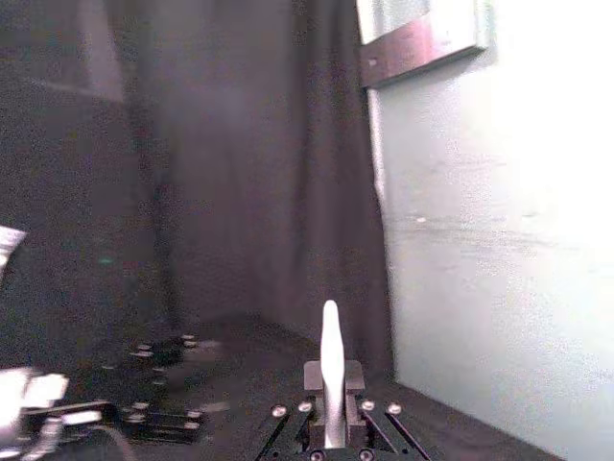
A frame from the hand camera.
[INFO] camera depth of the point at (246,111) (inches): 31
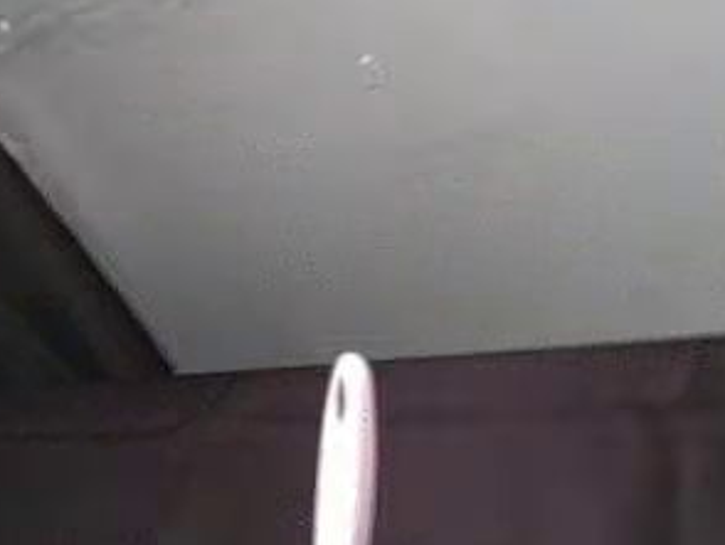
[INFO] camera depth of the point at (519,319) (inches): 35
